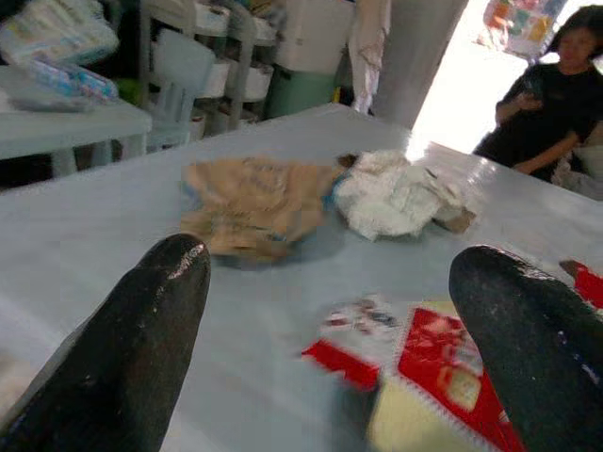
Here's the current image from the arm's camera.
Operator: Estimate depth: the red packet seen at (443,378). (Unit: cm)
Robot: The camera is 20.4 cm from the red packet seen at (443,378).
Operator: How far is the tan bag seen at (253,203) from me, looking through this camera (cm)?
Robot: I'd estimate 28.7 cm.
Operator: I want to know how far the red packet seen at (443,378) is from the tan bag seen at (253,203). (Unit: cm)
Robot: 17.0 cm
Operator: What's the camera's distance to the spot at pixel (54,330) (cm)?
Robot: I'd estimate 19.4 cm.
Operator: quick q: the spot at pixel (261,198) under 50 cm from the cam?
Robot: yes
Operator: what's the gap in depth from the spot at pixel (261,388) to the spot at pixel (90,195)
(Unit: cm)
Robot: 10.0 cm more distance.
